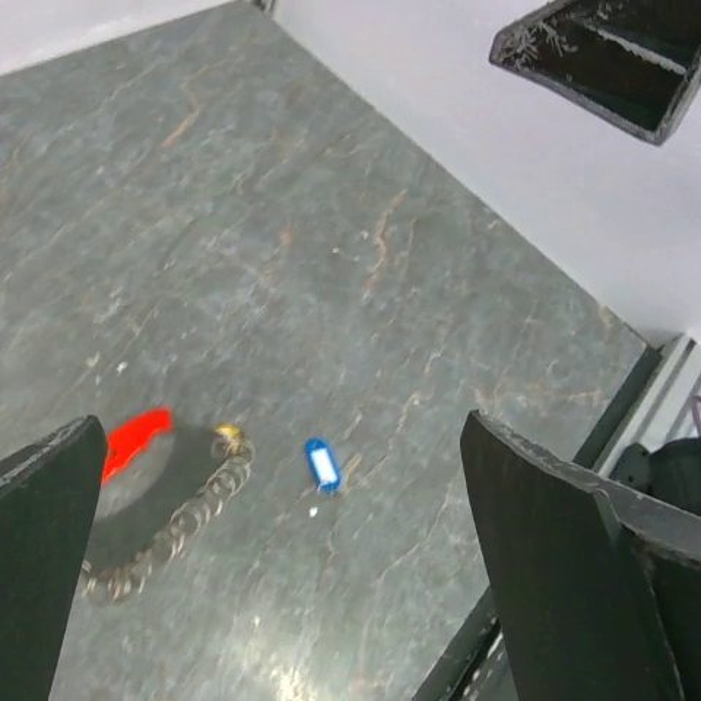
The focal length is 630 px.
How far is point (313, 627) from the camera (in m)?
0.480
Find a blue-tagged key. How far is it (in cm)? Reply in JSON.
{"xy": [324, 470], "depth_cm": 54.3}
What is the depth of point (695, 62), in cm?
20.1
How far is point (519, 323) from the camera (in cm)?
70.6
